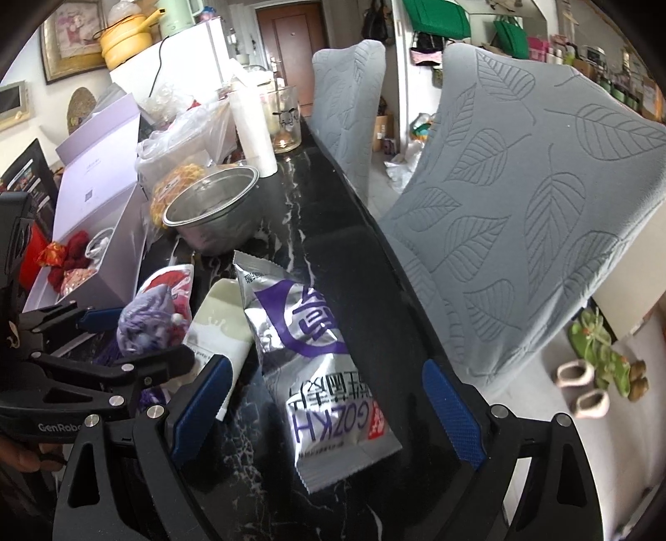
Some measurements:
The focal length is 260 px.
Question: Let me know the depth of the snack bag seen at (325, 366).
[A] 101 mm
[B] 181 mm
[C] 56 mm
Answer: A

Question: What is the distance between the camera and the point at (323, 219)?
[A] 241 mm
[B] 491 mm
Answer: A

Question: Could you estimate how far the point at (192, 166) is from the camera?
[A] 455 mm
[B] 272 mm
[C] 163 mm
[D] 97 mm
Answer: B

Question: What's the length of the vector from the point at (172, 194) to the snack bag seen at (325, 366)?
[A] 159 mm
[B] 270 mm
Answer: B

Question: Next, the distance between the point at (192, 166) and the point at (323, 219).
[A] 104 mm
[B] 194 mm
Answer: B

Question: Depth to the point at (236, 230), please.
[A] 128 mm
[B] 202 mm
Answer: B

